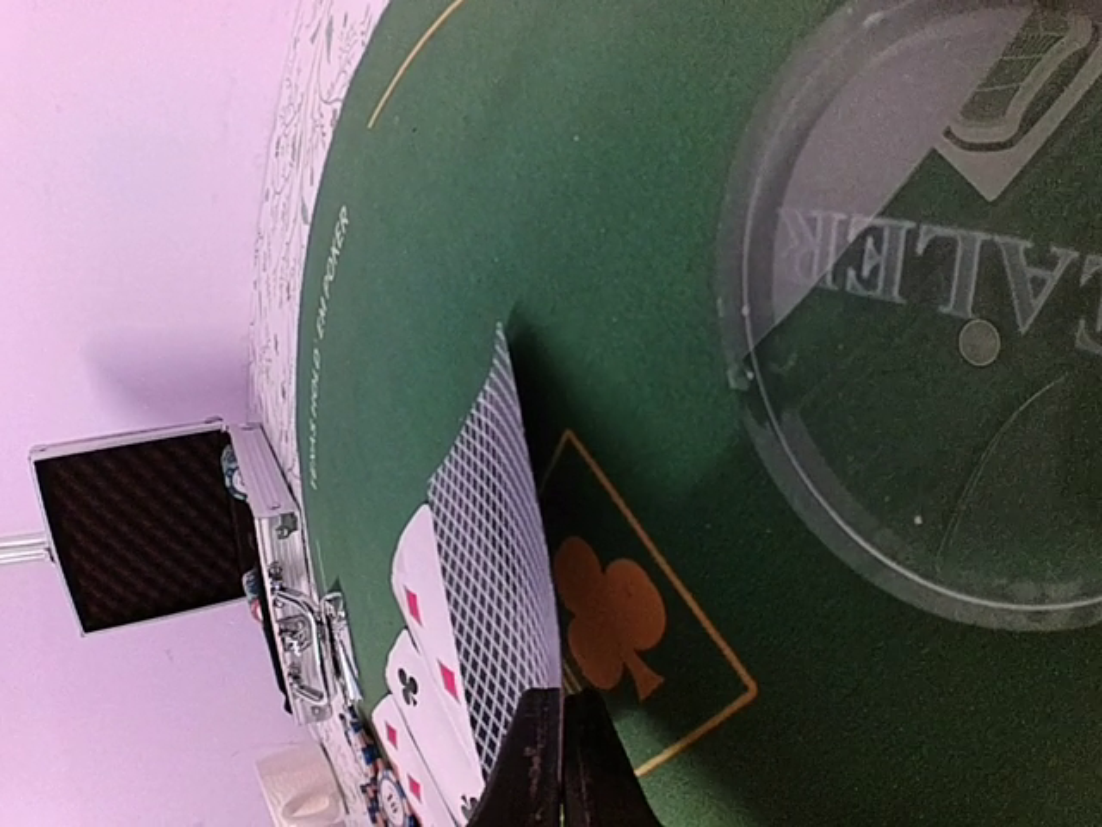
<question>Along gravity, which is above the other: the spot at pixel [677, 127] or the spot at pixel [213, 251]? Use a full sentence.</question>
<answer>Of the spot at pixel [677, 127] and the spot at pixel [213, 251], the spot at pixel [213, 251] is higher.</answer>
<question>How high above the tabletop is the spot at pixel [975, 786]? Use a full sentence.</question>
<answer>Relative to the tabletop, the height of the spot at pixel [975, 786] is 0.0 centimeters.</answer>
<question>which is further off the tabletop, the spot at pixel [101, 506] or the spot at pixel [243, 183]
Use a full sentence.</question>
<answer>The one that's higher is the spot at pixel [101, 506].</answer>
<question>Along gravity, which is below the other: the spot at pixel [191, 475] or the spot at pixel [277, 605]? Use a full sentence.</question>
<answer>The one that's lower is the spot at pixel [277, 605].</answer>
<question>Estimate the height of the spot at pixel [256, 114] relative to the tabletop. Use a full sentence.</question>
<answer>Relative to the tabletop, the height of the spot at pixel [256, 114] is 1.6 centimeters.</answer>
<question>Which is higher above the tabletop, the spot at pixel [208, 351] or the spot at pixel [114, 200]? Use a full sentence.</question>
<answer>The one that's higher is the spot at pixel [114, 200].</answer>
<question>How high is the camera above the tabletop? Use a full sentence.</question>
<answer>The lens's height over the tabletop is 6.0 centimeters.</answer>
